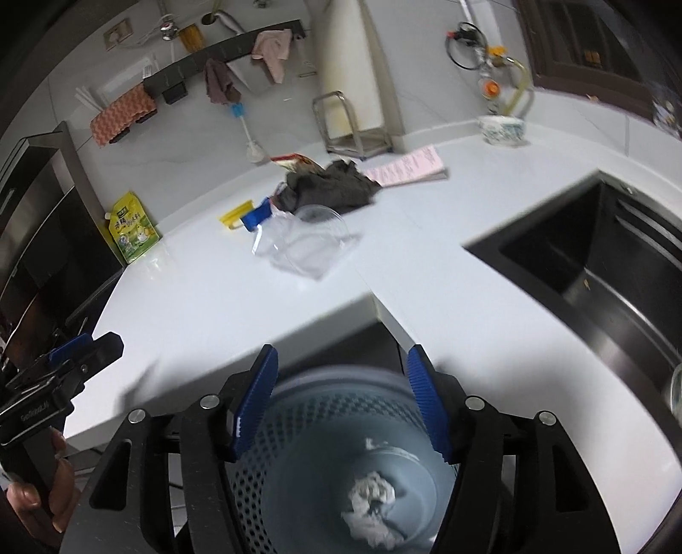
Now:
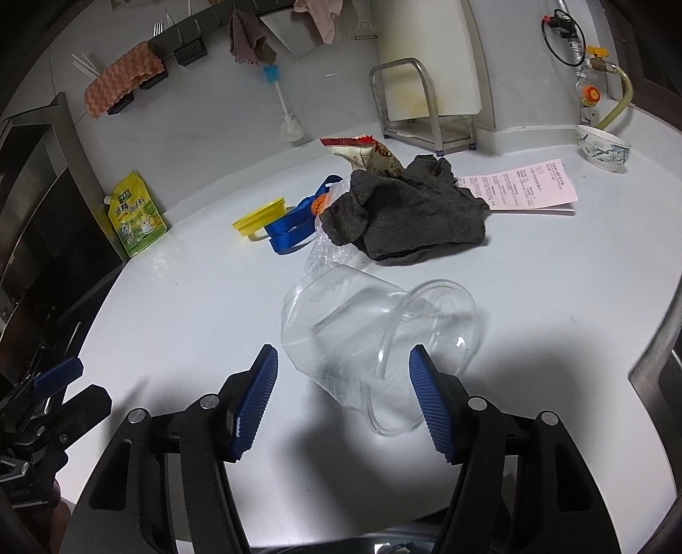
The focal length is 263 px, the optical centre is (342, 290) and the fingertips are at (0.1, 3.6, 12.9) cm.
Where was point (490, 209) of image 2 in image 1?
[381, 186]
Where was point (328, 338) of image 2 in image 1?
[285, 256]
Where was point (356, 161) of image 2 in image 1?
[290, 168]
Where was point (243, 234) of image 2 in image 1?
[226, 225]
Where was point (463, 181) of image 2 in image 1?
[366, 172]
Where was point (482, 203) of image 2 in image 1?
[374, 182]
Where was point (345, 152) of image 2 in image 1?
[284, 164]
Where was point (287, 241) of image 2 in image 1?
[256, 223]
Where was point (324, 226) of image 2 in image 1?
[274, 202]
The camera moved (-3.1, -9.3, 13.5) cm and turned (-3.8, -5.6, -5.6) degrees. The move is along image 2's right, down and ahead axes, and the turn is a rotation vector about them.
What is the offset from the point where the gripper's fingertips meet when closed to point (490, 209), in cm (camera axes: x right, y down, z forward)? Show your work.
In image 1: (381, 186)
Lens distortion: too large to triangulate
Estimated depth ≈ 21.3 cm
Right of the camera ≈ 14.1 cm
Down from the camera ≈ -7.8 cm
From the fingertips = (right, down, depth) - fingertips = (14.1, -7.8, 21.3) - (0.1, 3.6, 12.9) = (14.0, -11.4, 8.4) cm
Between the fingers? no
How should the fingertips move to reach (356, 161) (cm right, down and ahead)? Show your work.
In image 1: (290, 168)
Lens distortion: too large to triangulate
Estimated depth ≈ 16.9 cm
Right of the camera ≈ 1.0 cm
Down from the camera ≈ -9.1 cm
From the fingertips = (right, down, depth) - fingertips = (1.0, -9.1, 16.9) - (0.1, 3.6, 12.9) = (0.9, -12.7, 4.0) cm
Between the fingers? no
